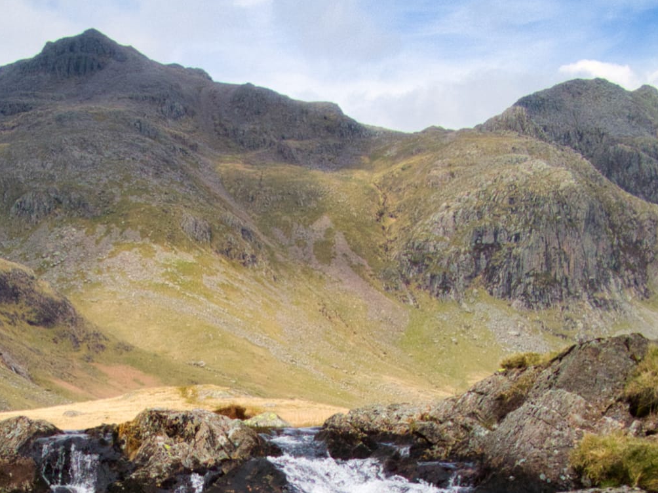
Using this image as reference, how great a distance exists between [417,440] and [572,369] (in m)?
8.54

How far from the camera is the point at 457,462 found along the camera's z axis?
115ft

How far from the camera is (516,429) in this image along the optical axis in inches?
1326

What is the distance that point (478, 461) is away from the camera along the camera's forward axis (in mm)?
34489

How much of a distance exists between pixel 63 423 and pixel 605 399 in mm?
39197

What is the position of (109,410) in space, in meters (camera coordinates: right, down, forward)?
(-19.77, 14.81, 58.98)

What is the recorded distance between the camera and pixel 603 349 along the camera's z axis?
1425 inches

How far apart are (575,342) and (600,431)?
692cm

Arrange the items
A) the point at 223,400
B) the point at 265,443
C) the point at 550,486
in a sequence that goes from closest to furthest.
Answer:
1. the point at 550,486
2. the point at 265,443
3. the point at 223,400

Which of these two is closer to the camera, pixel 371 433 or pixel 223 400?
pixel 371 433

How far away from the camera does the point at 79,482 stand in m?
32.2

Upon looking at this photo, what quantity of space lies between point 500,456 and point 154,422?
1691 centimetres

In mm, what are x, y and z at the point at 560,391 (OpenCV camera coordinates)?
(10220, 6691, 33992)

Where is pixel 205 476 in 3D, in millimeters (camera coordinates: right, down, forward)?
(-6020, 11185, 32515)

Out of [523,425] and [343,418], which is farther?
[343,418]

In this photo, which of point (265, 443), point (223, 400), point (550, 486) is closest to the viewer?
point (550, 486)

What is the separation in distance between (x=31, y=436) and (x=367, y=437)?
18.5 meters

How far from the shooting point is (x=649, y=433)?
30.7 meters

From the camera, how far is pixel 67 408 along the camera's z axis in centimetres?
6455

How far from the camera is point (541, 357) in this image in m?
41.9

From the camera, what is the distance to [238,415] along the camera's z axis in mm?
49562

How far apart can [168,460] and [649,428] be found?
68.7 feet

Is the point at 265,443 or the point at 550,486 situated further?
the point at 265,443
